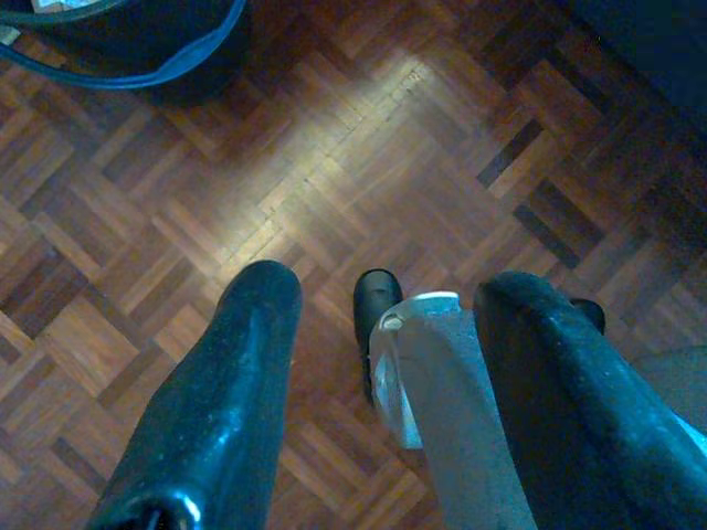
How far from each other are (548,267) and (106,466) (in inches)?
27.73

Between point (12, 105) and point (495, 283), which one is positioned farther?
point (12, 105)

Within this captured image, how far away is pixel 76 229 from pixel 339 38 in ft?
1.561

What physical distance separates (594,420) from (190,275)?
2.124 ft

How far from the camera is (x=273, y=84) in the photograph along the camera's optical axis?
2.119 ft

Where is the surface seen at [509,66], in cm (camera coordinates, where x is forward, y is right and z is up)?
(65.0, 23.1, 29.4)

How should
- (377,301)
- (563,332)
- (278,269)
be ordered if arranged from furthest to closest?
(377,301) → (278,269) → (563,332)

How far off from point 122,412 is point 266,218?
0.351 meters

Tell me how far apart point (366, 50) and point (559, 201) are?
0.361 metres

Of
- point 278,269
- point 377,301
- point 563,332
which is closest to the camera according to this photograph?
point 563,332

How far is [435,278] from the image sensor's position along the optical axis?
0.650 meters

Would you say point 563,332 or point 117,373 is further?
point 117,373

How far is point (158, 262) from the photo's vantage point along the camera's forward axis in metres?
0.647

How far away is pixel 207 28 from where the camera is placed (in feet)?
1.535

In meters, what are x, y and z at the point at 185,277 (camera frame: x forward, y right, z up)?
(0.647, -0.246, -0.018)

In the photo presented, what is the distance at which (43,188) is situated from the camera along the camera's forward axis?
647 millimetres

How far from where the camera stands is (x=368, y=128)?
64.9 cm

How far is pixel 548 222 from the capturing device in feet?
2.135

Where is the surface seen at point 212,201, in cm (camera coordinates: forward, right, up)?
(64.7, -20.6, 9.3)

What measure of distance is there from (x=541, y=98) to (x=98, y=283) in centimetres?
70.5

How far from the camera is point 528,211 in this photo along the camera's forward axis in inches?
25.62

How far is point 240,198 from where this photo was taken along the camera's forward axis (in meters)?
0.647

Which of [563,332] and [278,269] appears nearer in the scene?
[563,332]
